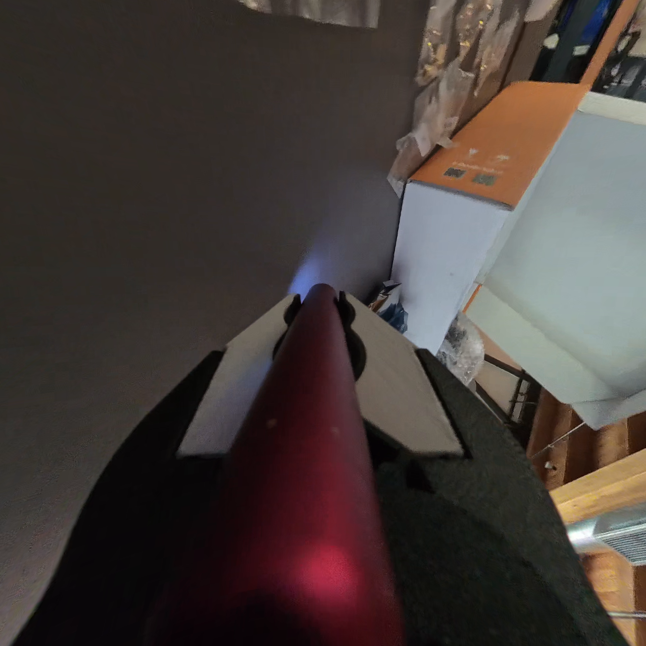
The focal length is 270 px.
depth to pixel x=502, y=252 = 50.5cm.
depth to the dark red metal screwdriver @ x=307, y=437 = 5.2cm.
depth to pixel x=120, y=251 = 9.0cm.
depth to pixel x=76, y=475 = 11.6cm.
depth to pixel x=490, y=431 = 6.7cm.
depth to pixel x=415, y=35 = 15.7cm.
